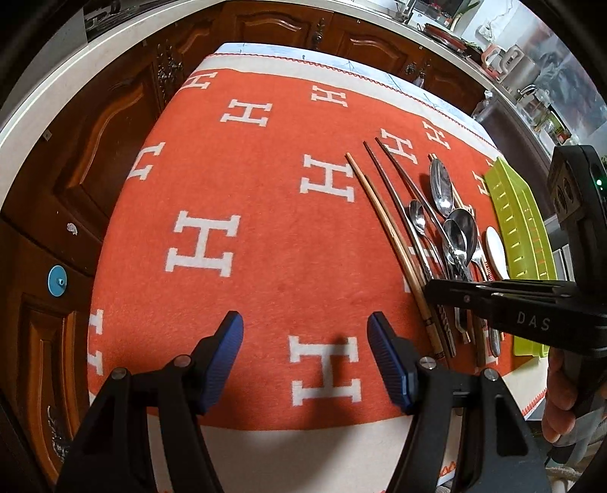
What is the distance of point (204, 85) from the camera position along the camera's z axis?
0.208 meters

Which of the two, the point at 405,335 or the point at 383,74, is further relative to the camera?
the point at 383,74

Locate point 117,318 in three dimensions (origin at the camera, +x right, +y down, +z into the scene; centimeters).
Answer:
(-12.2, 4.0, 11.4)

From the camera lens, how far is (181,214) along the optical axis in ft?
0.491

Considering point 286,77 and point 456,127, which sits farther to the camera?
point 456,127

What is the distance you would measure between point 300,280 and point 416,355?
0.297ft

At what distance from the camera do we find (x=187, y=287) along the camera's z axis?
13.4cm

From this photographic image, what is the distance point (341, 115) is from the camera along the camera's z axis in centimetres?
23.2

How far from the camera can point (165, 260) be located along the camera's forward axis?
0.136 meters

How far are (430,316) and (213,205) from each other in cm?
18.6

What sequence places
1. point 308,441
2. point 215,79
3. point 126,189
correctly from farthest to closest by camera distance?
point 215,79 > point 126,189 > point 308,441

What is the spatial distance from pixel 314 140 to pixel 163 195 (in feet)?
0.474

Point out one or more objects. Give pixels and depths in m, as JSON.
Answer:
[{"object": "wooden chopsticks", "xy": [386, 222], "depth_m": 0.182}]

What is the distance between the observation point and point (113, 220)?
13.5 centimetres

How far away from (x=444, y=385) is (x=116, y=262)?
0.639 ft

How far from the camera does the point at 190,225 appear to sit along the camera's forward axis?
14.8 cm

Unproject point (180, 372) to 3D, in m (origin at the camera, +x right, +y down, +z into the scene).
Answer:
(-0.043, 0.041, 0.067)

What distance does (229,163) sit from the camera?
6.82 inches
